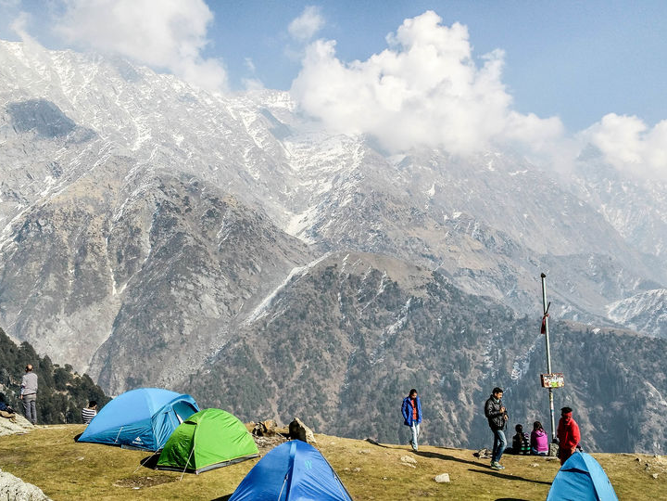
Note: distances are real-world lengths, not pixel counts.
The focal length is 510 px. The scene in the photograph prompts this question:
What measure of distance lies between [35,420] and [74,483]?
18369 mm

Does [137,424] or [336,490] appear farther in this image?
[137,424]

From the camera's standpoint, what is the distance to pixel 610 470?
95.6 ft

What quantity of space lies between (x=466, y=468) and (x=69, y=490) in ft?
68.3

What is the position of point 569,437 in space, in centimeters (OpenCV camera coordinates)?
(1178, 932, 2515)

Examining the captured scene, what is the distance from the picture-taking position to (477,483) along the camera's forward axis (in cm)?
2610

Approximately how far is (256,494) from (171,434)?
39.2 feet

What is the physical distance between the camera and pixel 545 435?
3230 centimetres

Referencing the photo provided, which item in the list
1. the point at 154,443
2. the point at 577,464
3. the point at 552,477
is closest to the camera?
the point at 577,464

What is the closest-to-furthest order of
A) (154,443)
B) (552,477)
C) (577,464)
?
(577,464) → (552,477) → (154,443)

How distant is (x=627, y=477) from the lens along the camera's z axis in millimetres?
28008

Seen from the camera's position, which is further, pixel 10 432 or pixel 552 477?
pixel 10 432

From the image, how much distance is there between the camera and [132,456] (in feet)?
99.4

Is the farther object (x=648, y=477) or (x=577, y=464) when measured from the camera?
(x=648, y=477)

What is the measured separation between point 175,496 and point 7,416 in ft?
68.2

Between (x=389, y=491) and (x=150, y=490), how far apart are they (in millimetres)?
11307

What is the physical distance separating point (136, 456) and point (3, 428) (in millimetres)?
11485

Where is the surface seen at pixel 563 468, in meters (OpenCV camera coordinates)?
(9.39, 8.85, 20.54)

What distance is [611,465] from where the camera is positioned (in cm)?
3043

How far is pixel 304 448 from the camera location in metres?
21.5

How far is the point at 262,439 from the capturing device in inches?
1355

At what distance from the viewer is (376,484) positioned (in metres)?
25.8

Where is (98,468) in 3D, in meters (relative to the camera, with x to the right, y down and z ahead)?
(-12.62, 11.71, 27.96)
